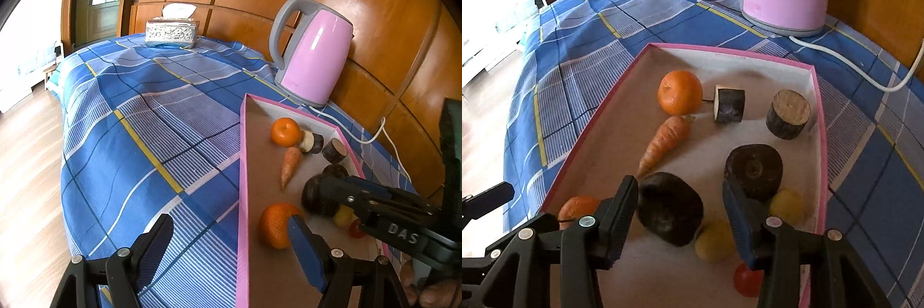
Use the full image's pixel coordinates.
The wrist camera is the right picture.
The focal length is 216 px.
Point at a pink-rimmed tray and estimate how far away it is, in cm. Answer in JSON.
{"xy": [601, 116], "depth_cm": 17.9}
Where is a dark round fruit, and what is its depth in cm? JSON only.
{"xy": [671, 208], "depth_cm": 11.1}
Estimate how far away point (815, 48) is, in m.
0.228
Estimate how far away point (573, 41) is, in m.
0.330
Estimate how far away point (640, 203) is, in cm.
11.9
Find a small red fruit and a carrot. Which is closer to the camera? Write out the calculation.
Small red fruit: at (747, 281), depth ~ 9.1 cm
Carrot: at (665, 142), depth ~ 16.2 cm
Compare the depths: 9.1 < 16.2
Closer: small red fruit
